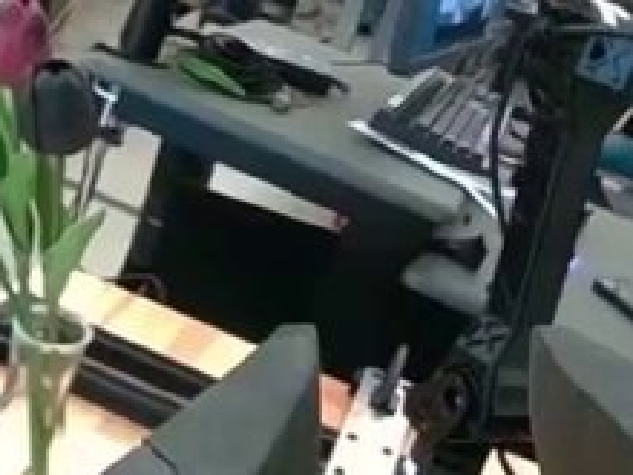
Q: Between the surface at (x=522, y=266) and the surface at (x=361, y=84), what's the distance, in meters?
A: Around 0.713 metres
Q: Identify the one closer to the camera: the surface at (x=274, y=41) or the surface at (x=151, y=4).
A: The surface at (x=151, y=4)
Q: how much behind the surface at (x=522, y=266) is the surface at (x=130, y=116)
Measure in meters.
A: Around 0.396 metres
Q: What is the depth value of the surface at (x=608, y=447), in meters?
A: Around 0.082 metres
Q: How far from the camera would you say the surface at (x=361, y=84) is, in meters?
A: Around 1.317 metres
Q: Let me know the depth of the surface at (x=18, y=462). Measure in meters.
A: Around 0.643 metres
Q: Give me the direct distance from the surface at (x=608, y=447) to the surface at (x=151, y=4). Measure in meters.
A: Around 1.063 metres
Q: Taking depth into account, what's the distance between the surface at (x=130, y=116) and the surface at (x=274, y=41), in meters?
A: Around 0.333 metres
